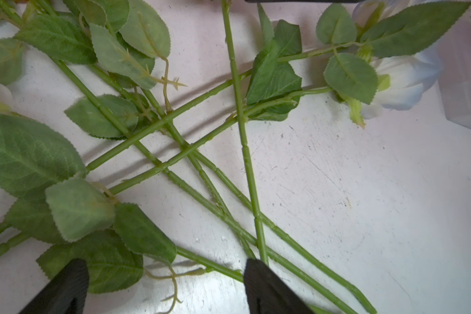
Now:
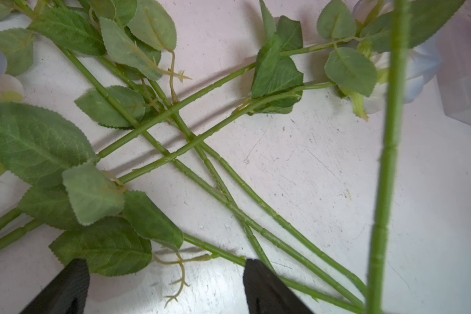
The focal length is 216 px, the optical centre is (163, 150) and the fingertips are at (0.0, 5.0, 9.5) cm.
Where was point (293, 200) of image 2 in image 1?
[291, 210]
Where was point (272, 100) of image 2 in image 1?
[267, 106]
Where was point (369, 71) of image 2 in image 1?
[369, 78]
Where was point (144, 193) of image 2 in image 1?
[137, 206]
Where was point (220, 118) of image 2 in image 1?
[214, 126]
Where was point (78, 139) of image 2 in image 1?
[66, 151]
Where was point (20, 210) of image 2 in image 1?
[6, 223]
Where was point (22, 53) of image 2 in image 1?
[11, 62]
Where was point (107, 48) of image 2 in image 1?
[97, 56]
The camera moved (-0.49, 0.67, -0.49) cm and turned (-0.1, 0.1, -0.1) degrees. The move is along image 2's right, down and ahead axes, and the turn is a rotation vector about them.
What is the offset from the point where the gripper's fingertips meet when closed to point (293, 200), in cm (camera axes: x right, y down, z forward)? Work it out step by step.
Match in image 1: (291, 210)
Lens distortion: small, but non-square pixels can throw off triangulation
Depth ≈ 19.1 cm
Right of the camera ≈ 11.4 cm
Down from the camera ≈ 4.2 cm
Offset = (right, down, depth) - fingertips = (11.4, 4.2, 19.1) - (0.0, 5.0, 9.5) = (11.4, -0.8, 9.6) cm
Between the fingers? no
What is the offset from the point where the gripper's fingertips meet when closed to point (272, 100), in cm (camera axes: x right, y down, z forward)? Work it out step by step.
Match in image 1: (267, 106)
Lens distortion: small
With the camera's turn undone = (267, 106) rotated by (0.1, -0.1, 0.1) degrees = (267, 106)
Disparity in y = 106 - 100 = 6 px, too small to triangulate
Depth ≈ 19.2 cm
Right of the camera ≈ 9.6 cm
Down from the camera ≈ -4.2 cm
Offset = (right, down, depth) - fingertips = (9.6, -4.2, 19.2) - (0.0, 5.0, 9.5) = (9.6, -9.2, 9.7) cm
Between the fingers? no
